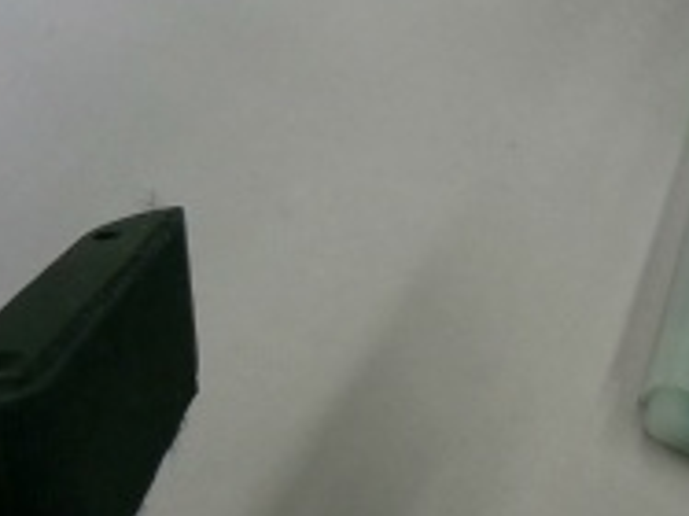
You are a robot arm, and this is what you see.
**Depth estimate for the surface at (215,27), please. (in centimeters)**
About 20.9 cm

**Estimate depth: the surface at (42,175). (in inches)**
About 7.2 in

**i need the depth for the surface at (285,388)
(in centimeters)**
About 16.3 cm

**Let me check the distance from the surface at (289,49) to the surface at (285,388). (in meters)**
About 0.091 m

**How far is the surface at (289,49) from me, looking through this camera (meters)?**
About 0.207 m

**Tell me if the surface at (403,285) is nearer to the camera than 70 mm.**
No

